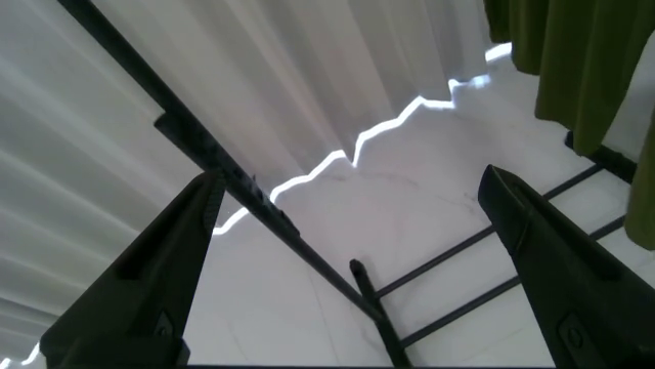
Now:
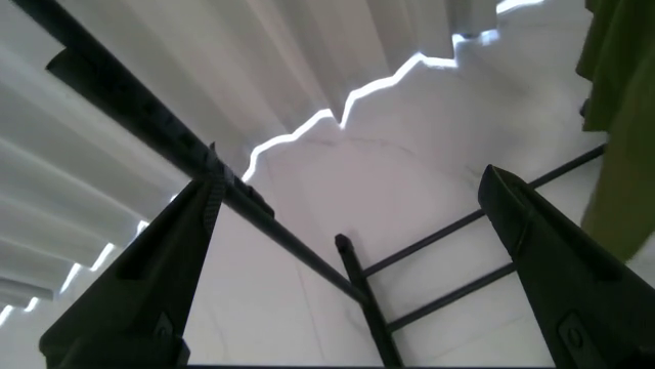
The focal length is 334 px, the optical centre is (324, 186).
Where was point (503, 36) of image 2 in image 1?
[494, 80]
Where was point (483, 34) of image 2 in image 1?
[476, 78]
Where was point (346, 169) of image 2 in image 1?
[358, 202]
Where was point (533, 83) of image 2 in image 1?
[523, 119]
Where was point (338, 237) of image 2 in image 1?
[352, 262]
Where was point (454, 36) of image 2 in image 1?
[450, 81]
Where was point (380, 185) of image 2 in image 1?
[389, 214]
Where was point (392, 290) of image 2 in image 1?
[404, 309]
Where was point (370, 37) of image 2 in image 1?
[375, 86]
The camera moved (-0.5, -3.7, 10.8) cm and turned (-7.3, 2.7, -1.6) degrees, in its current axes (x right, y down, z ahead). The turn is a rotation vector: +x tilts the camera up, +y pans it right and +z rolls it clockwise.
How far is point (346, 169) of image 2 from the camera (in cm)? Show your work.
Match in image 1: (358, 202)
Lens distortion: small
Corrected for the turn = (358, 202) rotated by (7.3, -2.7, 1.6) degrees = (342, 160)
Disparity in y = 160 - 169 = -9 px, too small to triangulate
Depth by eye: about 104.9 cm
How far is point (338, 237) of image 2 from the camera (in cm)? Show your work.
Match in image 1: (352, 262)
Lens distortion: small
Corrected for the turn = (352, 262) rotated by (7.3, -2.7, 1.6) degrees = (334, 219)
Disparity in y = 219 - 237 = -18 px
Pixels from centre = 219 - 186 = 33 px
Depth = (focal length * move down - pixels from centre * move ahead) / disparity = (334 * (-3.7) - 33 * 10.8) / (-18) = (-1235.8 - 356.4) / (-18) = -1592.2 / (-18) = 88.5 cm
